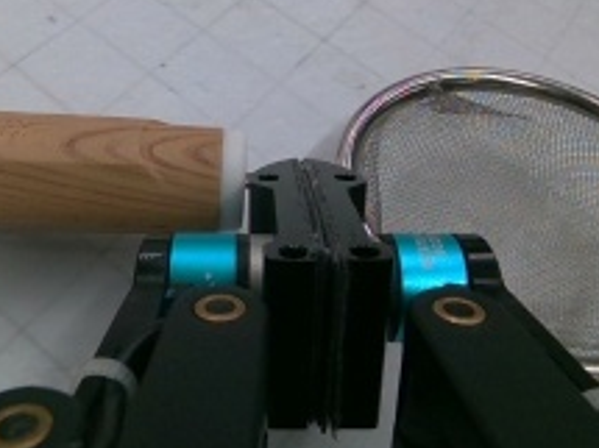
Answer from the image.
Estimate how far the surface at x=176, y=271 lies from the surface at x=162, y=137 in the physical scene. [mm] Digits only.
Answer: 22
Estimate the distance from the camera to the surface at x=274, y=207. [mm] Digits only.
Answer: 87
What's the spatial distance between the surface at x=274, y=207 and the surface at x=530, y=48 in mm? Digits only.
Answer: 113
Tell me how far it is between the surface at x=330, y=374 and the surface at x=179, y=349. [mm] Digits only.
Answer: 25
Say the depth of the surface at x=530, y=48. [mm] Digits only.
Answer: 167
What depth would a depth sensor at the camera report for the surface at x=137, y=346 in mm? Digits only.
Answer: 68
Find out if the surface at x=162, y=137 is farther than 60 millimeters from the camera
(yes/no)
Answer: Yes.
